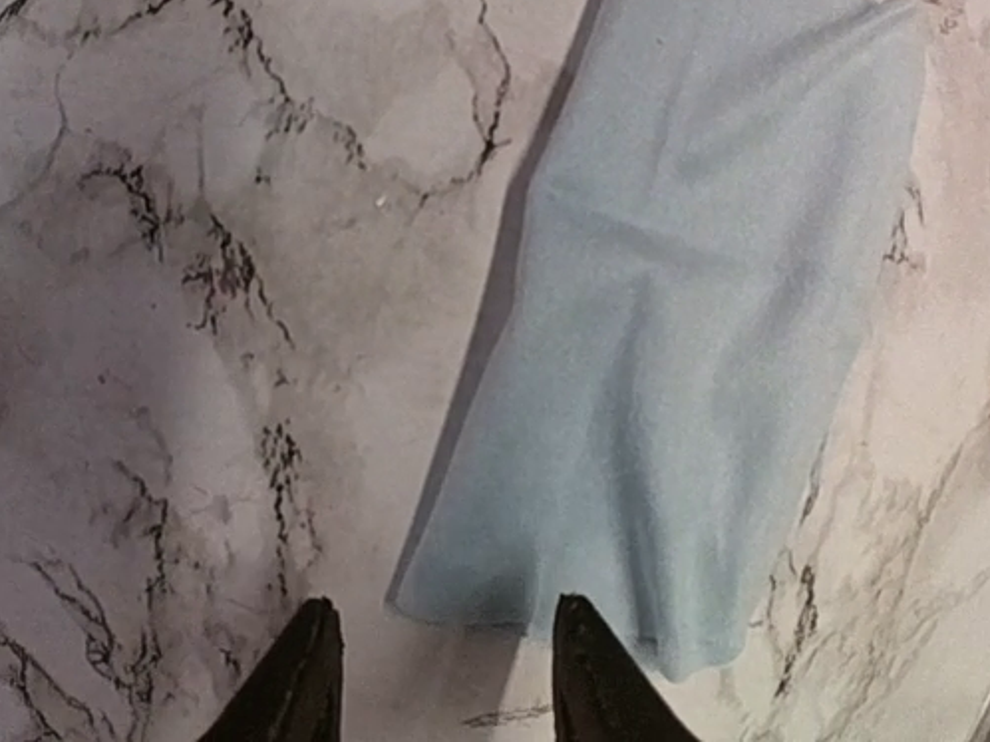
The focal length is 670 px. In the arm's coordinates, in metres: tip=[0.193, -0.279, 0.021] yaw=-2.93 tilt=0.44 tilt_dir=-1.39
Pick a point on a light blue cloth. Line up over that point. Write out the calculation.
Light blue cloth: at (716, 189)
Where the gripper would land: (445, 588)
Gap right in the picture ≈ 0.047 m
Gap up in the picture ≈ 0.068 m
Picture right, in the arm's axes = (cos(yaw), sin(yaw)) = (cos(-2.93), sin(-2.93)) = (-0.978, -0.210)
Picture up, in the arm's axes = (-sin(yaw), cos(yaw)) = (0.210, -0.978)
Move = gap right * picture right + gap up * picture up = 0.047 * (-0.978, -0.210) + 0.068 * (0.210, -0.978) = (-0.032, -0.076) m
Goal = tip + move = (0.193, -0.279) + (-0.032, -0.076) = (0.161, -0.355) m
Distance to move = sqrt((-0.032)^2 + (-0.076)^2) = 0.082 m
Already lined up (within 0.02 m)? 0.082 >= 0.02, so no
